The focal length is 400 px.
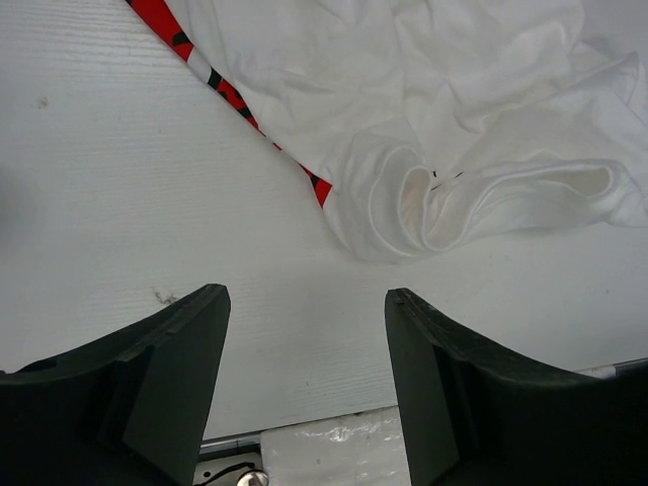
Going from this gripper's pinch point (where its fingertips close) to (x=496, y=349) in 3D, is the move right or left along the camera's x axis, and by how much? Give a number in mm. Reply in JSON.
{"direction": "right", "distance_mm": 44}

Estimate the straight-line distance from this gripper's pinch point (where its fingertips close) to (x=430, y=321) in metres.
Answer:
0.058

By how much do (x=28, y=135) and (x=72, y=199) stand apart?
4.9cm

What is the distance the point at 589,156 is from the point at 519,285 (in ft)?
0.483

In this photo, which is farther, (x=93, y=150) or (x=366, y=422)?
(x=366, y=422)

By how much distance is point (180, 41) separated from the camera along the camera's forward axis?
25.8 cm

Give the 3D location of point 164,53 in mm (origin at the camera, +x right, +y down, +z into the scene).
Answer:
(-108, -135, 271)

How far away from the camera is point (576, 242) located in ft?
1.294

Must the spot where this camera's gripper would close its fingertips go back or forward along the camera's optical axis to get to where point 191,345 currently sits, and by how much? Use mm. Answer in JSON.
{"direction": "back", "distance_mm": 41}

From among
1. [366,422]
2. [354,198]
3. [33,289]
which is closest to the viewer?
[354,198]

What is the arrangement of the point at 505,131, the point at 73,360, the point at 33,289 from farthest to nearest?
the point at 505,131 → the point at 33,289 → the point at 73,360

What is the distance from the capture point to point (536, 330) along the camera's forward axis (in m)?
0.412

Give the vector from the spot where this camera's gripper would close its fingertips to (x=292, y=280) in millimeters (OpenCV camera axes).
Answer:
(-18, 10, 186)

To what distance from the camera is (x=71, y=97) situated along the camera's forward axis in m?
0.265

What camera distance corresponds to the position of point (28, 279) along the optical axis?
0.288 metres

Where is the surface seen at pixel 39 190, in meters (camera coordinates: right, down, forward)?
(-0.197, -0.041, 0.275)

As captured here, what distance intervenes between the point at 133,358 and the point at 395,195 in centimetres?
16.6

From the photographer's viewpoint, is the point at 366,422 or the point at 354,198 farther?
the point at 366,422

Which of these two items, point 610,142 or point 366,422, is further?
point 366,422

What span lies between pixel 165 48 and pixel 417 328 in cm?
26.6

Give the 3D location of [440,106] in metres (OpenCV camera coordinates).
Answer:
(0.100, -0.118, 0.326)

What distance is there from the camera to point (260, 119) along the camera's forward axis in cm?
26.2

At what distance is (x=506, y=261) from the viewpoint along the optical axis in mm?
381

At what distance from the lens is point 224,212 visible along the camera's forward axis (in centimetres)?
30.8

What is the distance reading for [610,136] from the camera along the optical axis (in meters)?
0.277

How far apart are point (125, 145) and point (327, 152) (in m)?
0.145

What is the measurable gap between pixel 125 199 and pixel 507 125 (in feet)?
1.002
